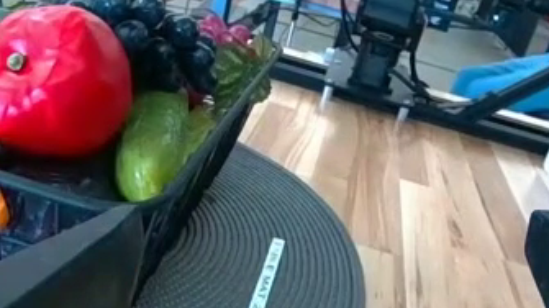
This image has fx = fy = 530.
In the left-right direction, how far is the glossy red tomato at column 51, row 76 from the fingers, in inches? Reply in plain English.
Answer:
The lateral move that lines the hand up with the glossy red tomato at column 51, row 76 is 4.3 inches left.
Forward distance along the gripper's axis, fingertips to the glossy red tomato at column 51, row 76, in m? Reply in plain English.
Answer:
Projected onto the approach axis, the distance from the fingertips to the glossy red tomato at column 51, row 76 comes to 0.110 meters.
